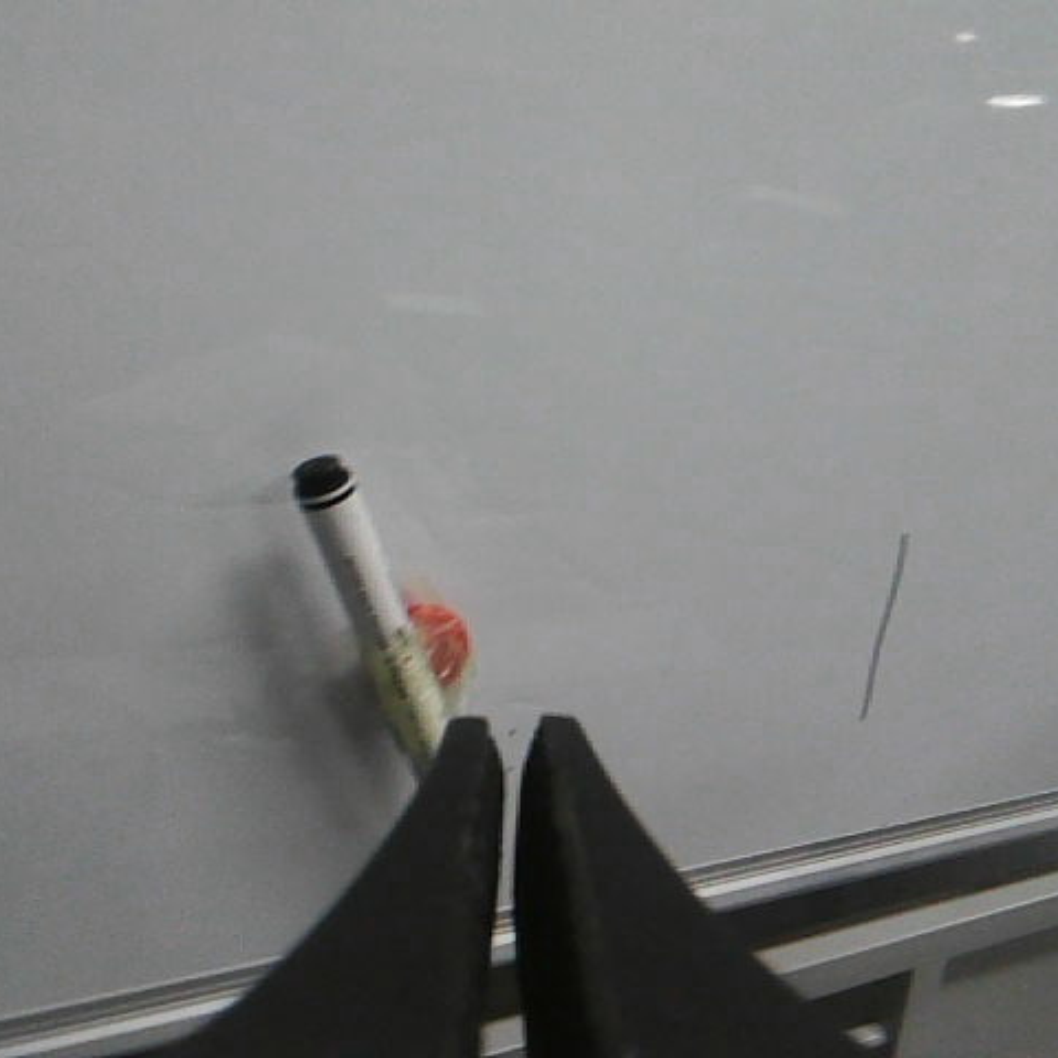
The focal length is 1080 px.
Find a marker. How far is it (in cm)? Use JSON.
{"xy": [327, 490], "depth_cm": 27.2}
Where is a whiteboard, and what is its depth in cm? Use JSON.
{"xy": [671, 307], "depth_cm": 32.1}
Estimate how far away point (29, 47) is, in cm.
23.3
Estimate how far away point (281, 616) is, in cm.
29.4
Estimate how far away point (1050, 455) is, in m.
0.413
